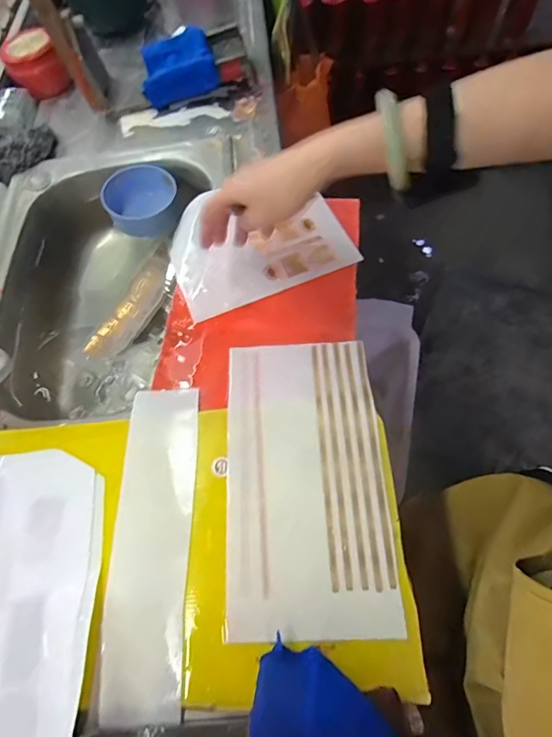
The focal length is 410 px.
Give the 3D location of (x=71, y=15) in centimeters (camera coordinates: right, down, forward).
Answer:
(-30.1, -51.9, 60.9)

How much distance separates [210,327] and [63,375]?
26.7cm

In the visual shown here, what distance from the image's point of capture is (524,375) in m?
1.088

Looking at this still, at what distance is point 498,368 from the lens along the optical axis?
1.100 metres

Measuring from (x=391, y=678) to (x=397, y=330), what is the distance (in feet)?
2.519

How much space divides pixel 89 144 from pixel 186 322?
0.417 metres

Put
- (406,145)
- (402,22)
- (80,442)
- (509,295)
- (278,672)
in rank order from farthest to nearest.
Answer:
(402,22)
(509,295)
(80,442)
(406,145)
(278,672)

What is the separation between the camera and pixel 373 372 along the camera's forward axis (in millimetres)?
1055

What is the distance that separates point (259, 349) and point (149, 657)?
29.7 centimetres

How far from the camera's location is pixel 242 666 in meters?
0.331

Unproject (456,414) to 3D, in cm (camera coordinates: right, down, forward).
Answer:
(45.5, 11.5, 104.3)

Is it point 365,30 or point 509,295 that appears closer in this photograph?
point 509,295

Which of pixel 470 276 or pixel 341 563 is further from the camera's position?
pixel 470 276

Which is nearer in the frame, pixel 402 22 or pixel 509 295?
pixel 509 295

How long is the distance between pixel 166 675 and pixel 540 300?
4.144ft

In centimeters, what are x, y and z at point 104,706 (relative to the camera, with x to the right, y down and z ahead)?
(-13.3, 26.3, 32.2)

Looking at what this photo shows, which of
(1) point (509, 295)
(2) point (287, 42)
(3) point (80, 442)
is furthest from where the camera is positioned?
(1) point (509, 295)

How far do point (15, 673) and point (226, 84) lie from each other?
2.742 ft

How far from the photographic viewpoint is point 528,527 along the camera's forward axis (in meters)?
0.401

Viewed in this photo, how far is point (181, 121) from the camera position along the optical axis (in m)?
0.686

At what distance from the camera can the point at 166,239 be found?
2.239ft

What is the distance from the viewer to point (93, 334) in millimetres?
631

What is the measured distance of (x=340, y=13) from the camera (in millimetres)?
1385
